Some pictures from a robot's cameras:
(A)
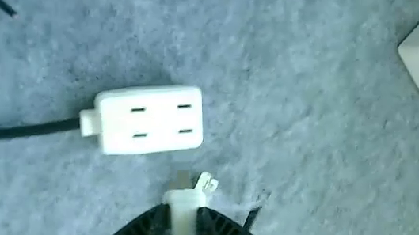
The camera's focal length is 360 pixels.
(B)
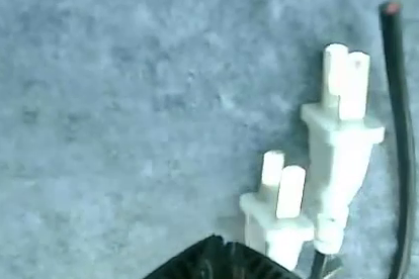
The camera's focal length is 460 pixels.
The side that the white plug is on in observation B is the right.
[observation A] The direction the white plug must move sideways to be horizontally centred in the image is right.
